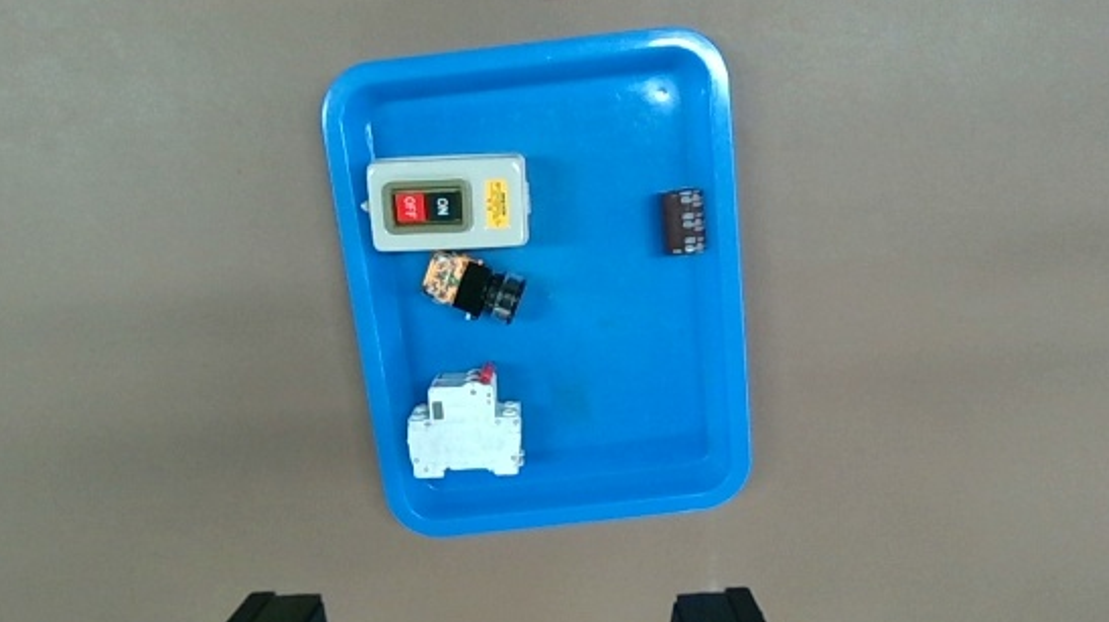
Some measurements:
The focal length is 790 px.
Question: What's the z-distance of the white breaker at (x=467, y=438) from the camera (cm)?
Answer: The white breaker at (x=467, y=438) appears at a camera distance of 54.8 centimeters.

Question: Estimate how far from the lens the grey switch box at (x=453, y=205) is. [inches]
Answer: Relative to the camera, the grey switch box at (x=453, y=205) sits at a depth of 19.4 inches.

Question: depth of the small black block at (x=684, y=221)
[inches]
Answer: The small black block at (x=684, y=221) has a depth from the camera of 20.6 inches.

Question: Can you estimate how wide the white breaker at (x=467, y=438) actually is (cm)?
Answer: Width-wise, the white breaker at (x=467, y=438) comes in at 7.9 centimeters.

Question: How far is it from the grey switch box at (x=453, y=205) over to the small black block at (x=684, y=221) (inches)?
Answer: The distance separating the grey switch box at (x=453, y=205) and the small black block at (x=684, y=221) is roughly 6.0 inches.

